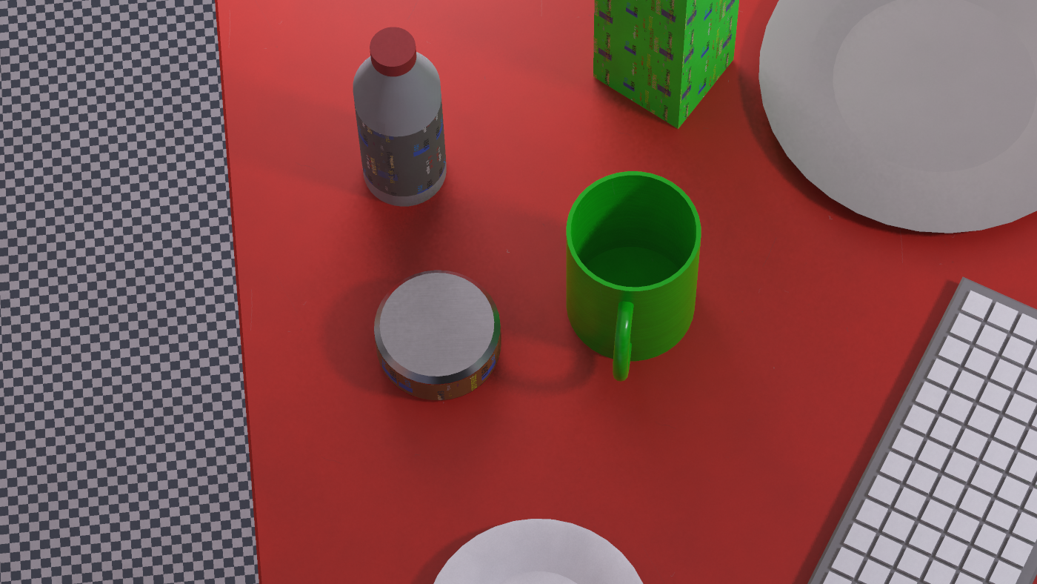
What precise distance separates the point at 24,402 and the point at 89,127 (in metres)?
0.312

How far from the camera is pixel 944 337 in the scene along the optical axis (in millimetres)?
2074

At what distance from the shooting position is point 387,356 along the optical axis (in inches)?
80.78

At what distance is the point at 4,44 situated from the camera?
3.204 metres

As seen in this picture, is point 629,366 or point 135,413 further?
point 135,413

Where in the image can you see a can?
(438, 335)

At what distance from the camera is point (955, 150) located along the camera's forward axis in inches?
84.55

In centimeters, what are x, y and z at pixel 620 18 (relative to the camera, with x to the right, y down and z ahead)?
(6.9, -18.6, 208.5)

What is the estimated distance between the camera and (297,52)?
2194 mm

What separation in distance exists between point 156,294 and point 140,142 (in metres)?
0.175

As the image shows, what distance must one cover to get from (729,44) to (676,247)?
0.164 metres

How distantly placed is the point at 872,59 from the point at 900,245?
14.7 cm

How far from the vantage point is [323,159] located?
215.6cm

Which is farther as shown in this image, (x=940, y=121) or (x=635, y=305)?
(x=940, y=121)

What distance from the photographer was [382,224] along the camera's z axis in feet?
6.997

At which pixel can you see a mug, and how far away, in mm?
(632, 251), 2117 mm

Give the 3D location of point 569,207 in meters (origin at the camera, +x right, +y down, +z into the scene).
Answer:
(0.036, -0.058, 2.137)

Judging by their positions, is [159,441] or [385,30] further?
[159,441]

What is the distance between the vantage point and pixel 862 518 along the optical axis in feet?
6.608
